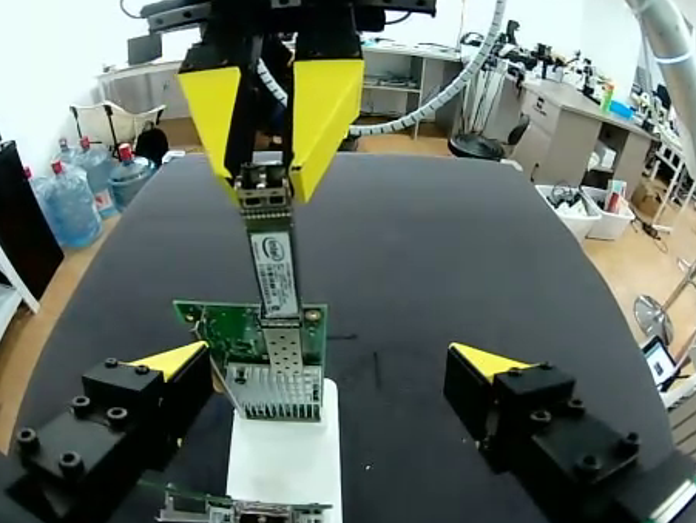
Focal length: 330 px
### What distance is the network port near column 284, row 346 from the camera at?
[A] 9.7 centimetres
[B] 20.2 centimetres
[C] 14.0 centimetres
C

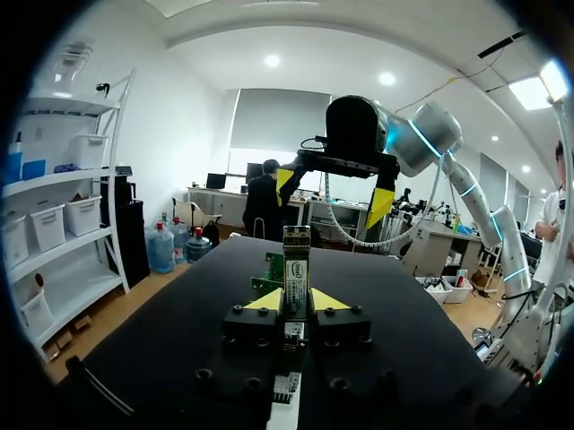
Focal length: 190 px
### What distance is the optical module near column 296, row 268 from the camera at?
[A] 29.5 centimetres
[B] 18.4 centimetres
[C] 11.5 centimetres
C

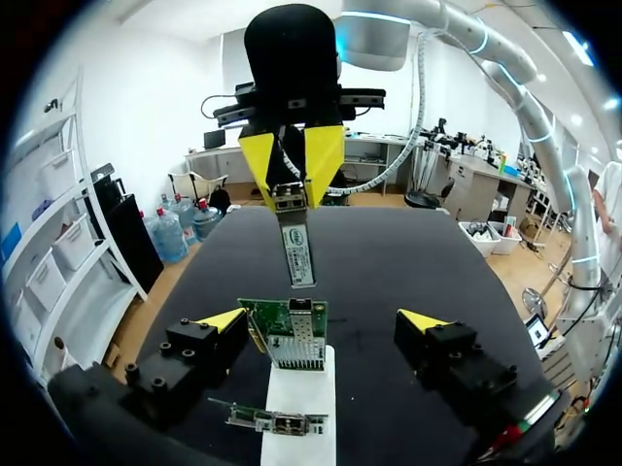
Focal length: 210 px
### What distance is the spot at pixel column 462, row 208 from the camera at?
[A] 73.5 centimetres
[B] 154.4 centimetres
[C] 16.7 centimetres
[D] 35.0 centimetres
B

